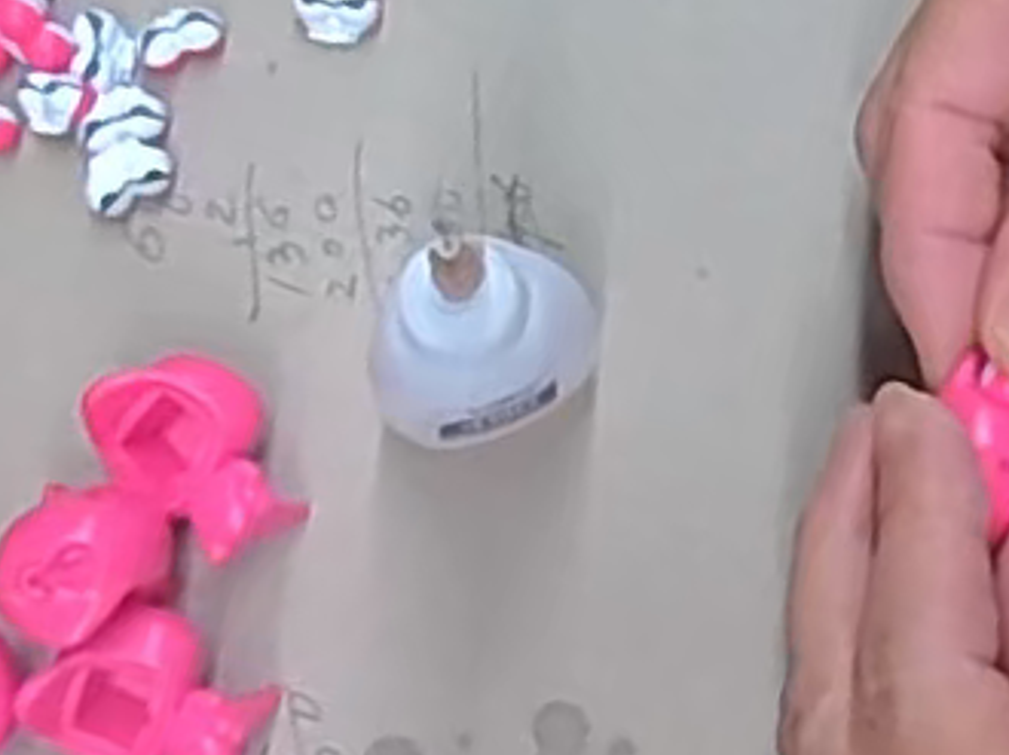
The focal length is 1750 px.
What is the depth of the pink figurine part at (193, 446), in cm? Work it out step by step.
Endpoints: (129, 368), (226, 562)
Physical size ≈ 3.4 cm
Size in the image = √((226 − 129)² + (562 − 368)²) = 217 px
Depth = focal length × physical size ÷ size in the image = 1750 × 3.4 ÷ 217 = 27.4 cm
